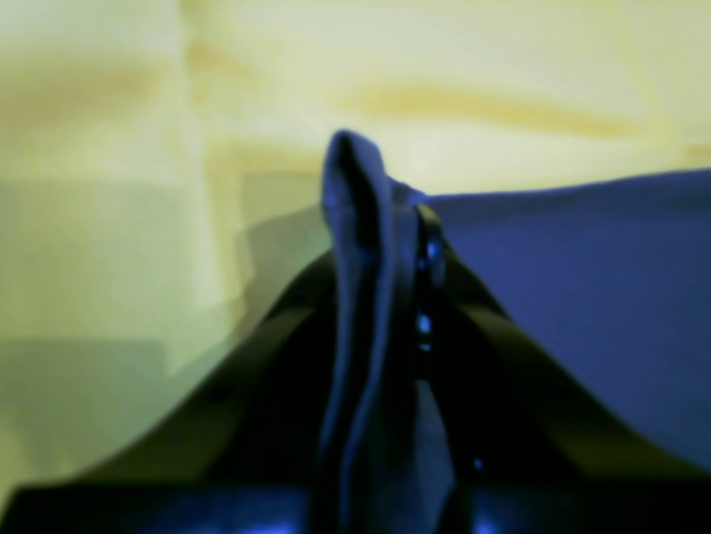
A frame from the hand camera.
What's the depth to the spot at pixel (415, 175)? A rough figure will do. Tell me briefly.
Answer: Estimated at 166 mm.
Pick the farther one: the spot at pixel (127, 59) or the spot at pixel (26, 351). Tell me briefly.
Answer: That's the spot at pixel (127, 59).
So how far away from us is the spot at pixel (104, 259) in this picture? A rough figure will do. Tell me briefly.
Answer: I'd estimate 115 mm.
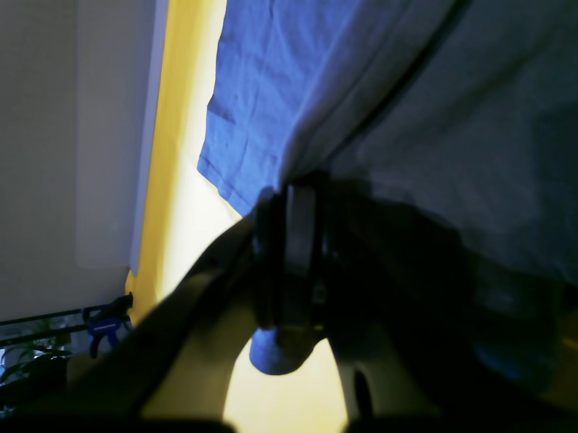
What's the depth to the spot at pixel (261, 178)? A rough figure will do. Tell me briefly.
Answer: Estimated at 251 mm.
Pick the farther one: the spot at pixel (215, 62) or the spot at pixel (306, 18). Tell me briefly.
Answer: That's the spot at pixel (215, 62).
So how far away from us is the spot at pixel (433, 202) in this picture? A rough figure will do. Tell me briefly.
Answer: I'd estimate 123 mm.
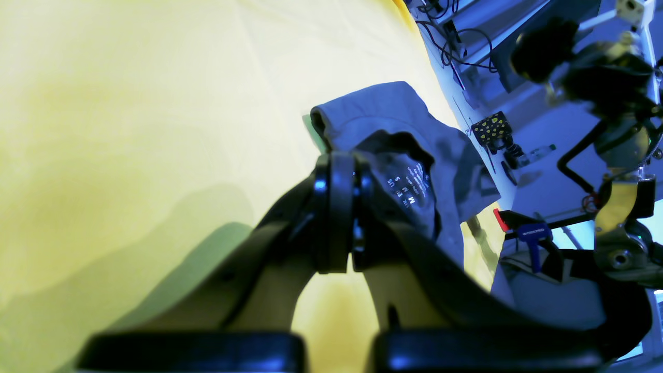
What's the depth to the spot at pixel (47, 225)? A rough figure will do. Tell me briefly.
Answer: Estimated at 99 mm.
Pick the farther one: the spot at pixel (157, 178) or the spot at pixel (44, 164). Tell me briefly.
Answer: That's the spot at pixel (157, 178).
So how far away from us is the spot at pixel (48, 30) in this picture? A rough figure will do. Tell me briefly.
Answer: I'd estimate 122 mm.
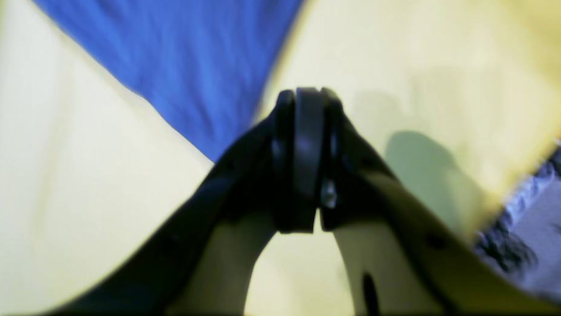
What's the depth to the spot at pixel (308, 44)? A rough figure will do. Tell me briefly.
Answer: Estimated at 192 mm.
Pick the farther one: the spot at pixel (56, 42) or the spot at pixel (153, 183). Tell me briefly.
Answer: That's the spot at pixel (56, 42).
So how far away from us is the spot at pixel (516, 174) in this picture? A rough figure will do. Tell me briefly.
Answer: I'd estimate 146 mm.
